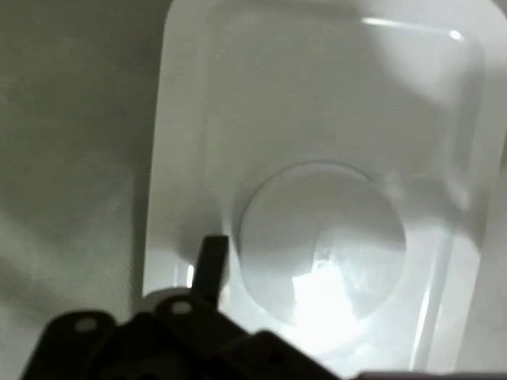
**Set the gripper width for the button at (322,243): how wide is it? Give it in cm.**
Around 5.8 centimetres

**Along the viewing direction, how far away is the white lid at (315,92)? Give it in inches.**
Around 7.2 inches

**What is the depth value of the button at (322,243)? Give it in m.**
Around 0.187 metres

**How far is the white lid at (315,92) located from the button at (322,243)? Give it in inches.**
Around 2.1 inches

